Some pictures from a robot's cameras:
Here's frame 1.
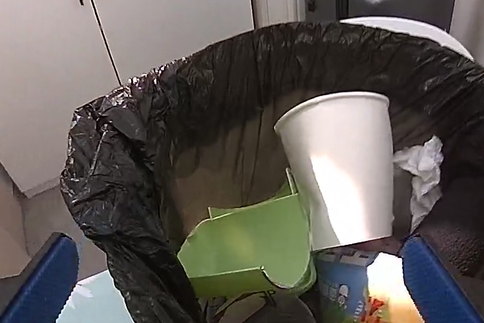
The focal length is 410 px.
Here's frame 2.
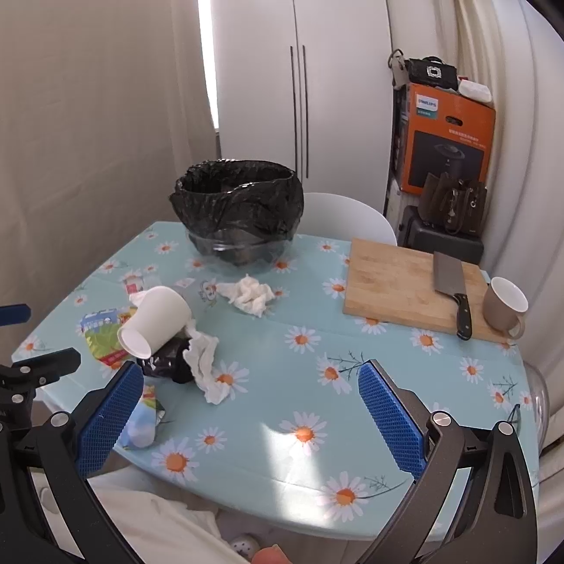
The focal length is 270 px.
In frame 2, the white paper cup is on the left.
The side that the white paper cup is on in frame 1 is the right.
